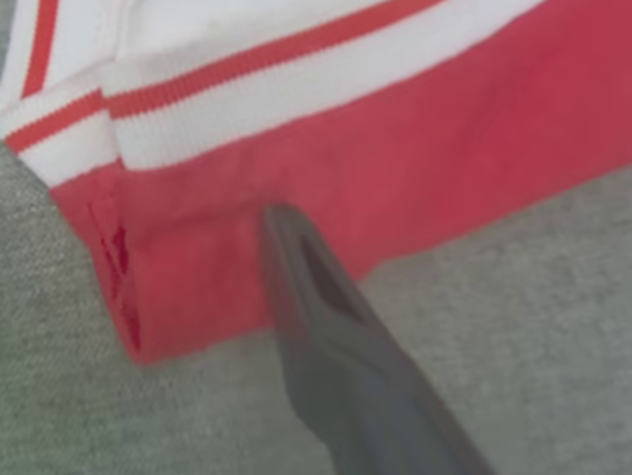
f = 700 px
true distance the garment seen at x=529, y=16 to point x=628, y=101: 2.4 centimetres
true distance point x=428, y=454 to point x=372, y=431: 0.6 centimetres
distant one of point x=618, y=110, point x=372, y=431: point x=618, y=110
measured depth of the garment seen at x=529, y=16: 13.5 centimetres
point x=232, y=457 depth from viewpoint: 11.8 centimetres
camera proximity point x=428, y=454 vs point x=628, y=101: point x=428, y=454
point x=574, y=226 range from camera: 13.7 centimetres
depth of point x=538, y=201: 13.6 centimetres
